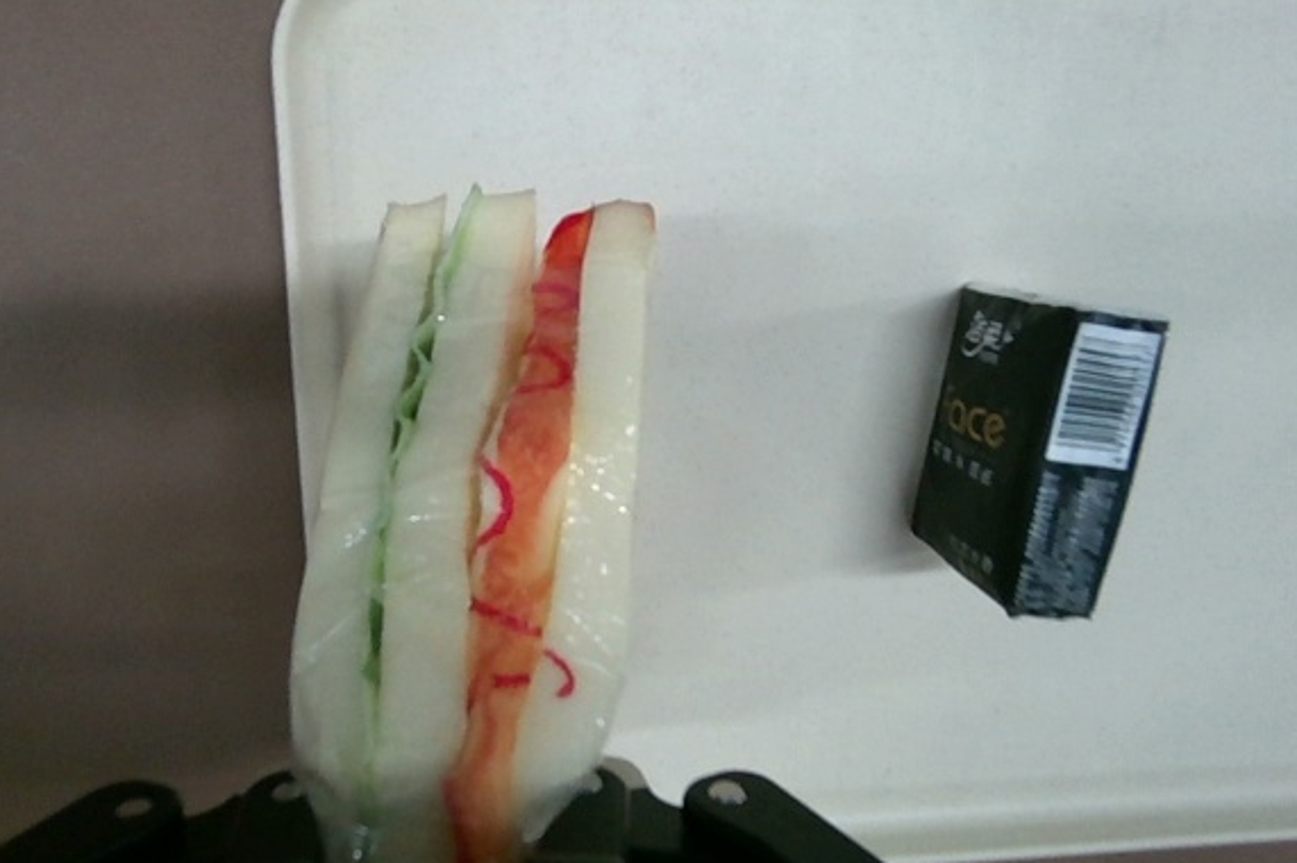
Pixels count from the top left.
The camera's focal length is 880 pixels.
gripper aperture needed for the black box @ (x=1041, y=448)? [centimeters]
The physical width of the black box @ (x=1041, y=448) comes out to 5.2 cm.

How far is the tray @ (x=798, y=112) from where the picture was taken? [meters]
From where the picture was taken, the tray @ (x=798, y=112) is about 0.237 m away.

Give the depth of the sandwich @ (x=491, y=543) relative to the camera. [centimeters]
In camera coordinates, the sandwich @ (x=491, y=543) has a depth of 10.6 cm.

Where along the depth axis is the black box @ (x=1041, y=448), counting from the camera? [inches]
The camera sees the black box @ (x=1041, y=448) at a depth of 8.1 in.

